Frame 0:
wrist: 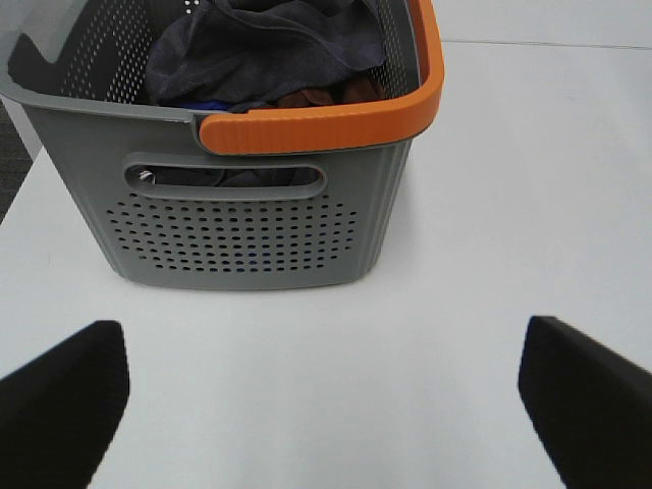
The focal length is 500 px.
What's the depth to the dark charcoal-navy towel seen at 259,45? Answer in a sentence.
The distance from the camera to the dark charcoal-navy towel seen at 259,45 comes out to 42.1 cm.
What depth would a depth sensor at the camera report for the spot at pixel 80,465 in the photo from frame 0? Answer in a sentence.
The spot at pixel 80,465 in the photo from frame 0 lies at roughly 10.0 cm from the camera.
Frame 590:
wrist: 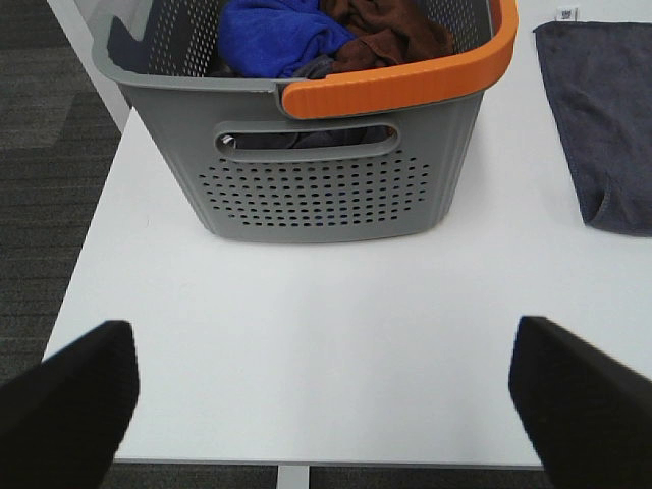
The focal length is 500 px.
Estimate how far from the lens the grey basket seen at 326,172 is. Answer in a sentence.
Along the camera's viewing axis, the grey basket seen at 326,172 is 34.9 cm out.
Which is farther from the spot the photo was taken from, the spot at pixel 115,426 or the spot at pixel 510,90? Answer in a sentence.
In this photo, of the spot at pixel 115,426 and the spot at pixel 510,90, the more distant one is the spot at pixel 510,90.
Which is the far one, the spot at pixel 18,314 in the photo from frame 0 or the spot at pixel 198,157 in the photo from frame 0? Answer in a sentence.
Comparing the spot at pixel 18,314 in the photo from frame 0 with the spot at pixel 198,157 in the photo from frame 0, the object at greater depth is the spot at pixel 18,314 in the photo from frame 0.
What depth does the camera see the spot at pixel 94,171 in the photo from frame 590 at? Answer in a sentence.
From where the picture was taken, the spot at pixel 94,171 in the photo from frame 590 is about 147.1 cm away.
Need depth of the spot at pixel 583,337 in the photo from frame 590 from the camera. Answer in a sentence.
As far as I can tell, the spot at pixel 583,337 in the photo from frame 590 is 37.8 cm from the camera.
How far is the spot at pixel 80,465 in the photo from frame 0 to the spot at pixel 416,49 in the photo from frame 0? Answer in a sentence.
The segment joining the spot at pixel 80,465 in the photo from frame 0 and the spot at pixel 416,49 in the photo from frame 0 has a length of 31.5 cm.
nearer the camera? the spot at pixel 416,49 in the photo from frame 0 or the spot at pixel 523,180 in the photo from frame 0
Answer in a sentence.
The nearer to the camera, of the spot at pixel 416,49 in the photo from frame 0 and the spot at pixel 523,180 in the photo from frame 0, is the spot at pixel 416,49 in the photo from frame 0.
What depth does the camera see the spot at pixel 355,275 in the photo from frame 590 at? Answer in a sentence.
The estimated depth of the spot at pixel 355,275 in the photo from frame 590 from the camera is 42.0 cm.
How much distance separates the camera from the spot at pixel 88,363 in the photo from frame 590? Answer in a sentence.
Along the camera's viewing axis, the spot at pixel 88,363 in the photo from frame 590 is 9.7 cm out.
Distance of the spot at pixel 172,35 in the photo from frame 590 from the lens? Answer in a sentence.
The spot at pixel 172,35 in the photo from frame 590 has a depth from the camera of 43.8 cm.
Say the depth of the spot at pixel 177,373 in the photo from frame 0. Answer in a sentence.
The distance between the lens and the spot at pixel 177,373 in the photo from frame 0 is 36.4 cm.
